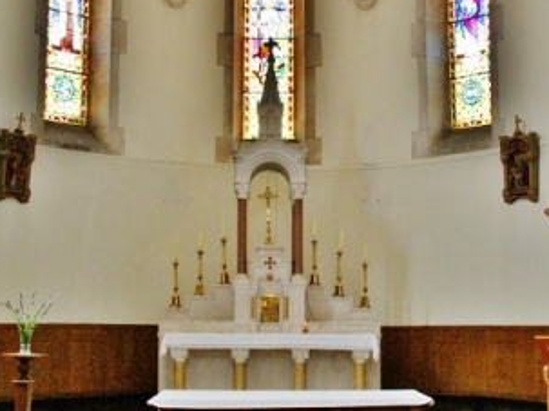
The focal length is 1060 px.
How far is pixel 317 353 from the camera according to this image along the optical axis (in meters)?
11.0

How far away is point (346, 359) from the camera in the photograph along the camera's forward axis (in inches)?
434

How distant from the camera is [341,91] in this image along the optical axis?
13.6 meters

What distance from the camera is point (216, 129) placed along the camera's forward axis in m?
13.6

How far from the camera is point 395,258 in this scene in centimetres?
1307

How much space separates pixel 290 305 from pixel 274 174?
7.43 feet

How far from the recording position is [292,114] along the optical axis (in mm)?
13847

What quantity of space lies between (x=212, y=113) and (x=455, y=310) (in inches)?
157

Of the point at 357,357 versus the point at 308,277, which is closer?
the point at 357,357

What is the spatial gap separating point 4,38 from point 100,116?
5.28ft

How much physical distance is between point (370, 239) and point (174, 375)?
11.9 ft

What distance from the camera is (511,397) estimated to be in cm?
1142

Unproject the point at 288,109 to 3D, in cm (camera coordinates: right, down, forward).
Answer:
(19, -126, 1387)

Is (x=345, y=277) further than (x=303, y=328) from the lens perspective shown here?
Yes

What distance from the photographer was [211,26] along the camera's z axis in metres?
13.7

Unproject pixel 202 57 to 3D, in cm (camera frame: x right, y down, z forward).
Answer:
(-93, -191, 1365)

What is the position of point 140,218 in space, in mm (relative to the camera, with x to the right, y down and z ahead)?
(-1631, 154, 12943)

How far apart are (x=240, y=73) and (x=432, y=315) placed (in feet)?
13.3

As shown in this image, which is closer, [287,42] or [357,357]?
[357,357]

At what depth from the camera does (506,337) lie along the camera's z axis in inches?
462

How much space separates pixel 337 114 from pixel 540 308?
377cm
